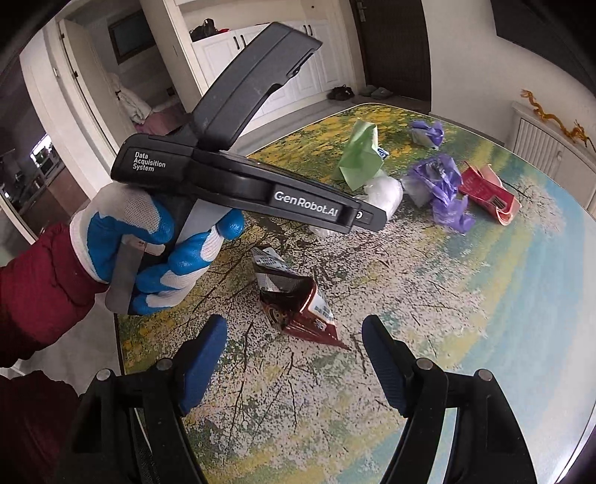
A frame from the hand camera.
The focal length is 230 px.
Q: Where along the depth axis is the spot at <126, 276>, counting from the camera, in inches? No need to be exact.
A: 5 in.
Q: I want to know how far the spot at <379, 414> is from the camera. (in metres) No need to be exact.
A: Somewhere near 0.11 m.
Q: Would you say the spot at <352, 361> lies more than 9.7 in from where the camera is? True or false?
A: False.
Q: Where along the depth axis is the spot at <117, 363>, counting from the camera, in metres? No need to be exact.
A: Its depth is about 0.16 m.
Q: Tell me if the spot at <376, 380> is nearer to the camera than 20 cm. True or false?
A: True.
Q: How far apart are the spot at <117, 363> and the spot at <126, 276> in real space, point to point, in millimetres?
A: About 127 mm apart.
